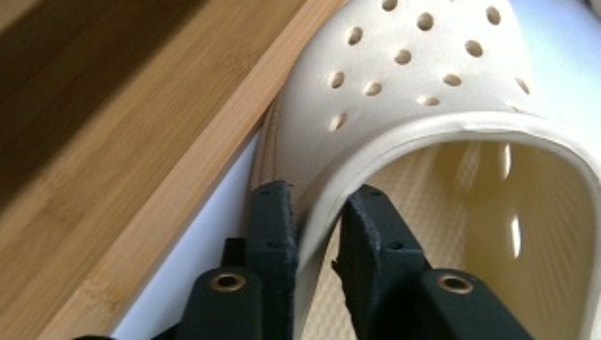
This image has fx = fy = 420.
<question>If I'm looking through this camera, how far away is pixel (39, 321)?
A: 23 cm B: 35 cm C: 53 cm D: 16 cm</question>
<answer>D</answer>
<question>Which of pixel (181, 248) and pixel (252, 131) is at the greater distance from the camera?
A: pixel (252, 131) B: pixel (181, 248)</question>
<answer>A</answer>
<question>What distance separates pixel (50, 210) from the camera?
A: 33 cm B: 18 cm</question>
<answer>B</answer>
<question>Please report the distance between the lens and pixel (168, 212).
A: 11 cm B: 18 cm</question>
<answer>B</answer>
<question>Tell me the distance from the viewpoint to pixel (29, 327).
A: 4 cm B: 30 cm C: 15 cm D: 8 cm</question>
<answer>C</answer>
